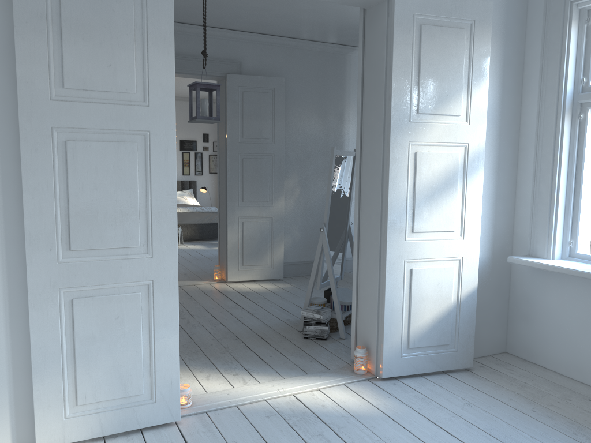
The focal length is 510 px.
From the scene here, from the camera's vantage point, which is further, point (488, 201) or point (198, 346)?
point (198, 346)

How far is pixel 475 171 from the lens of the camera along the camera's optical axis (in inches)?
127

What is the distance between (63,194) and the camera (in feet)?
7.50

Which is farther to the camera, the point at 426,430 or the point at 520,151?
the point at 520,151

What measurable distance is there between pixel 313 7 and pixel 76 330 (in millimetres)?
3690

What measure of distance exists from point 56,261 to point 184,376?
128cm

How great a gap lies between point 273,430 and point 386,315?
101 centimetres

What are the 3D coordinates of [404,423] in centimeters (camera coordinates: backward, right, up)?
(-268, 57, -101)

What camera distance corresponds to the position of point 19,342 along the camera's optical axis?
2.33 m

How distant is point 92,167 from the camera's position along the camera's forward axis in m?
2.32

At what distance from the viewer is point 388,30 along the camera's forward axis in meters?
3.02

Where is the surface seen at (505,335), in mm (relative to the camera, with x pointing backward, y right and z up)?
(-3745, 1540, -765)

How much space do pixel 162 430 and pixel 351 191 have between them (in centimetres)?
251

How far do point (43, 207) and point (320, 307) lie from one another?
2311 mm

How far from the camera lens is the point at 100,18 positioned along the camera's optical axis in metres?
2.26

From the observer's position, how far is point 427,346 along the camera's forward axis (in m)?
3.28

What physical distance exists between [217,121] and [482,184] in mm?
2234

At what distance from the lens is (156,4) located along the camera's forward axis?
7.74 feet

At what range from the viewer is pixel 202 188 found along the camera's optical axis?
10.8m

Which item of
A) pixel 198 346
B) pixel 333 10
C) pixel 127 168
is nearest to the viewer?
pixel 127 168

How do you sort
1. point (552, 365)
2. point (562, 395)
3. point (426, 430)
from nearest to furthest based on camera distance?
point (426, 430) < point (562, 395) < point (552, 365)

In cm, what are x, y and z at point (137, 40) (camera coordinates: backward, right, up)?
(-235, -73, 87)

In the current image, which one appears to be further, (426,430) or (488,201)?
(488,201)
